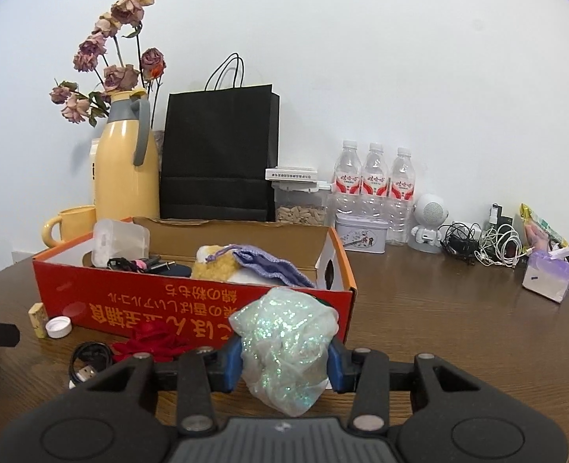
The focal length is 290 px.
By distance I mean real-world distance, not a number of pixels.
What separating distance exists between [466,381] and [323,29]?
77.4 cm

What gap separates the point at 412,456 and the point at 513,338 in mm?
349

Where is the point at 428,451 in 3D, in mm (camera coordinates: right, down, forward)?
(28, 40, 38)

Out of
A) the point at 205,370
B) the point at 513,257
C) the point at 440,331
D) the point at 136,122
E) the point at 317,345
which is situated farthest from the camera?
the point at 513,257

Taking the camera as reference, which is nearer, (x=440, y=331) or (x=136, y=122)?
(x=440, y=331)

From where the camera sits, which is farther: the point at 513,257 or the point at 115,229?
the point at 513,257

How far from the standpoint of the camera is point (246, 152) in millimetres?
588

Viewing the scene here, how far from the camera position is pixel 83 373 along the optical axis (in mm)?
152

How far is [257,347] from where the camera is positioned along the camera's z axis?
0.116m

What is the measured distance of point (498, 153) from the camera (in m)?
0.600

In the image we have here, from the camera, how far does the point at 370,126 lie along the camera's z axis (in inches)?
25.40

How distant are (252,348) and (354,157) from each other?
0.595 metres

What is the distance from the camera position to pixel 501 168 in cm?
60.7

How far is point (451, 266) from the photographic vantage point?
0.524 metres

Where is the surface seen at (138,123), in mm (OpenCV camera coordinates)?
(-281, -218, 491)

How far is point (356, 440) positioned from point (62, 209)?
111.5 cm

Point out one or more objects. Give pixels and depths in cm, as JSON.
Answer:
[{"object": "glittery bag", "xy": [285, 350], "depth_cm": 11.3}, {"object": "counter", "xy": [460, 310], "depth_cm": 33.2}, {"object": "purple pouch", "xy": [268, 265], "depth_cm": 24.9}, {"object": "red box", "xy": [189, 305], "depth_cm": 21.8}]

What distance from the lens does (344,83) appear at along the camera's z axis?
0.631 metres
